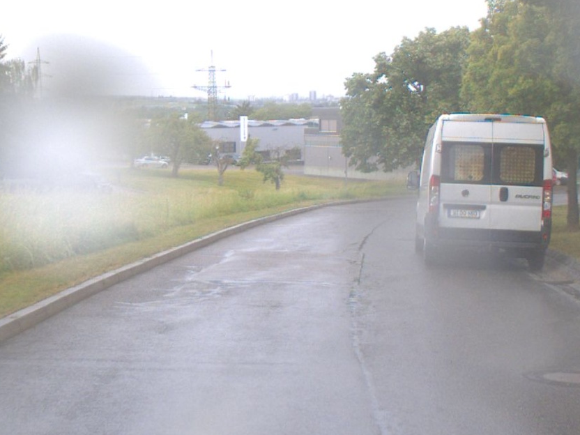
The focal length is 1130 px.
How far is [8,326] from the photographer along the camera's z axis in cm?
1001

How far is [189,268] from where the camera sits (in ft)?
59.4

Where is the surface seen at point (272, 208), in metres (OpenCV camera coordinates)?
(-0.62, -0.30, 38.67)

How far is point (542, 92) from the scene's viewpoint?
2363 cm

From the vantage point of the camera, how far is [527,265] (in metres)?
20.0

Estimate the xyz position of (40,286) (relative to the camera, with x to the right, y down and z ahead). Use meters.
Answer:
(-2.91, 0.78, 13.02)

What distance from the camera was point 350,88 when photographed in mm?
66440

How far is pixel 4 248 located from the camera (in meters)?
14.5

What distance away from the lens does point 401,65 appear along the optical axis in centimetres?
6409

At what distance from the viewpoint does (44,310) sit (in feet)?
37.5

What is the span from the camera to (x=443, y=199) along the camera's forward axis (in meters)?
19.1

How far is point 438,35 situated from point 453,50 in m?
1.99

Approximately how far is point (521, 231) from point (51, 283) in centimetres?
869

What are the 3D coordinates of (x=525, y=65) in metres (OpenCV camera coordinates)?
(4.84, -2.99, 23.42)

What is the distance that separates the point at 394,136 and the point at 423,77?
540 cm
